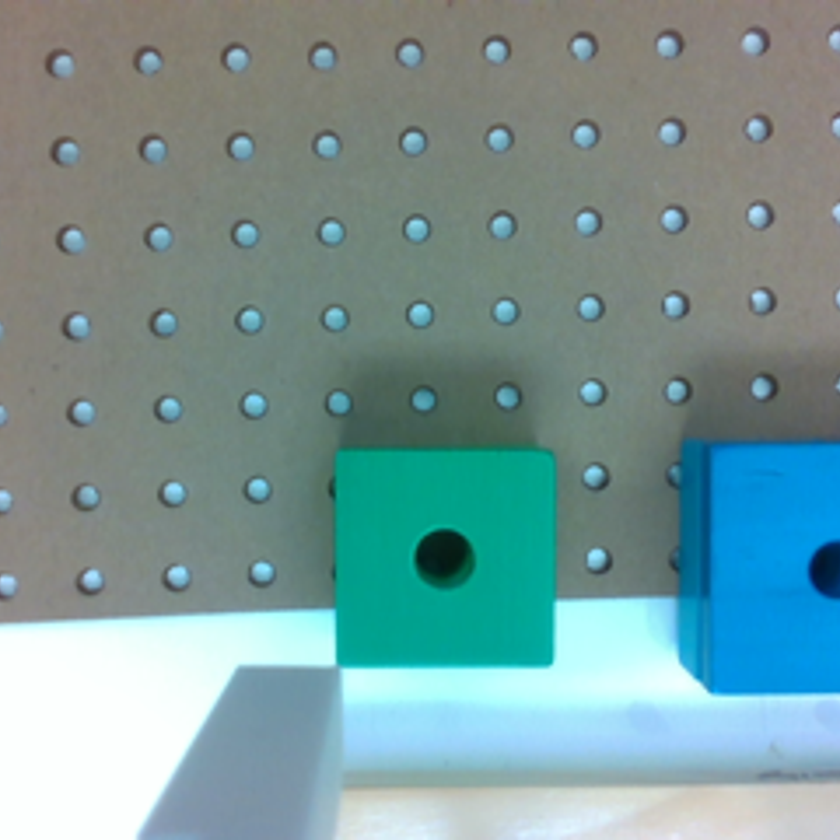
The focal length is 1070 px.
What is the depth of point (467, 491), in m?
0.281
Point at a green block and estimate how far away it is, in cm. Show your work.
Pixel: (446, 530)
Endpoints: (337, 556), (554, 556)
Apparent size = 554 - 337 = 217 px
True size: about 5.7 cm
Distance from the camera = focal length * true size / apparent size = 1070 * 5.7 / 217 = 28.1 cm
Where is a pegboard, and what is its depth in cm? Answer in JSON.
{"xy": [169, 253], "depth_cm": 30.6}
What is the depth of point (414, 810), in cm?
31.3
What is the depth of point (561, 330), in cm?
30.9
